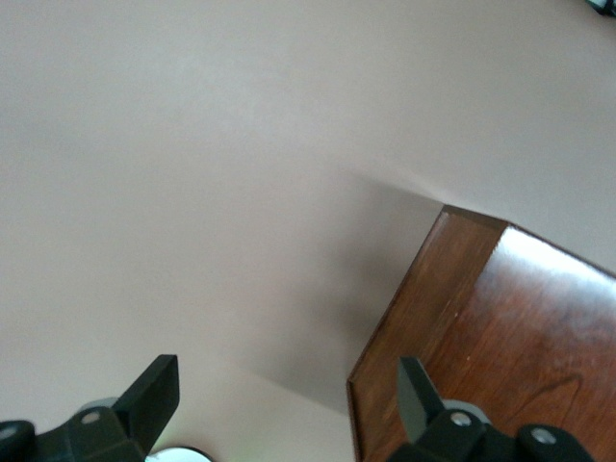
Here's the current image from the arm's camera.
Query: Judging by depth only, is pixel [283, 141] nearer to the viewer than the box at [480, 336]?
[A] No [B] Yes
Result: A
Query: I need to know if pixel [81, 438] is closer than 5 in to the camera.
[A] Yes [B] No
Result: A
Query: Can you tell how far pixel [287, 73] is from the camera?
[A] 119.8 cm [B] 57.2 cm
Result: B
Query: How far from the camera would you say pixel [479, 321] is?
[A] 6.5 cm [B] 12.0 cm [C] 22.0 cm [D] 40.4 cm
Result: D
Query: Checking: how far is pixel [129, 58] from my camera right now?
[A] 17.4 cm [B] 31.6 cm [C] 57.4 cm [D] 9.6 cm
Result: C
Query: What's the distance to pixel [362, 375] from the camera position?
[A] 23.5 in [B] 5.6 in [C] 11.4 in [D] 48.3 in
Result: A
